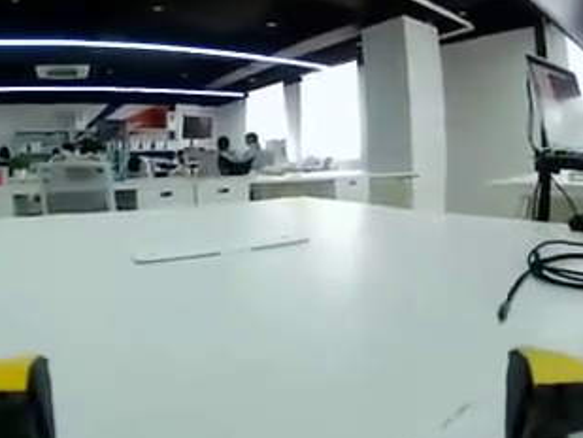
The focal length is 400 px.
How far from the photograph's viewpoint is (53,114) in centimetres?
554.7

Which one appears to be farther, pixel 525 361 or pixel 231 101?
pixel 231 101

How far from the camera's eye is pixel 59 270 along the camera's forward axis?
464 millimetres

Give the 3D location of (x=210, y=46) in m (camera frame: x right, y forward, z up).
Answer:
(-1.164, 5.256, 2.471)

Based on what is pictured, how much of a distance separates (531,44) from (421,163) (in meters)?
2.201

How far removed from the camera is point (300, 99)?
620.4 centimetres

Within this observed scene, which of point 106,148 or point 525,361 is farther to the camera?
point 106,148

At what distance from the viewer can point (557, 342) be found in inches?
9.75

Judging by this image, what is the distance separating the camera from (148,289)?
417 mm

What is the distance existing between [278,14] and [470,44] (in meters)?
2.706

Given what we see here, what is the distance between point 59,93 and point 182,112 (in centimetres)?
217.1

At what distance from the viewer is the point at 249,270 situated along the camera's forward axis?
50.7 cm

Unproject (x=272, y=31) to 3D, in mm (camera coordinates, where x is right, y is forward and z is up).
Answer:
(-238, 4871, 2487)

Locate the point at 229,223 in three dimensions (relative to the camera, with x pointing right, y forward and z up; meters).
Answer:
(-0.140, 0.889, -0.011)

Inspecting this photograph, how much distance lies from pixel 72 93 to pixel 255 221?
6186 mm

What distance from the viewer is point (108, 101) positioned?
5.913 m

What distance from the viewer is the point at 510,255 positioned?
51.2 cm

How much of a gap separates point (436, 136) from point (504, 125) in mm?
1014

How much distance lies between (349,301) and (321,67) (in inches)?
239.10

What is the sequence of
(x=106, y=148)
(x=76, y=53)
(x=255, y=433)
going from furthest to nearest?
(x=106, y=148) > (x=76, y=53) > (x=255, y=433)

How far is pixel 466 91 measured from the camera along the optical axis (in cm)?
488.2

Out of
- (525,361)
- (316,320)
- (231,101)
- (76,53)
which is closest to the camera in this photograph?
(525,361)
